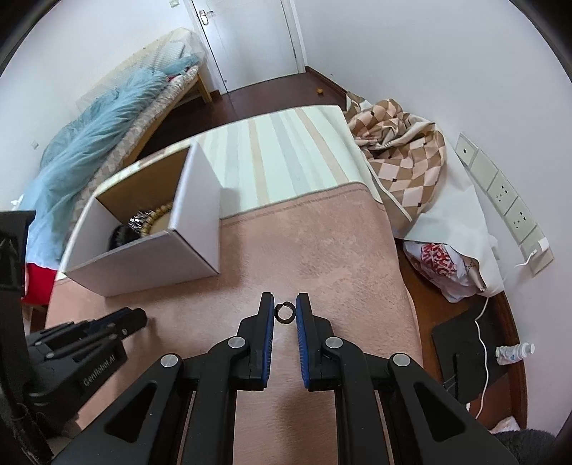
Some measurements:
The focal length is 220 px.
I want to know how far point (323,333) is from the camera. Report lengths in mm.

I'd say 82 mm.

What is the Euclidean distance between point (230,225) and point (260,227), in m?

Close to 0.034 m.

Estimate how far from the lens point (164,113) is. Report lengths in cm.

About 95.4 cm.

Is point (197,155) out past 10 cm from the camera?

yep

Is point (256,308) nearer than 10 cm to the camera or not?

nope

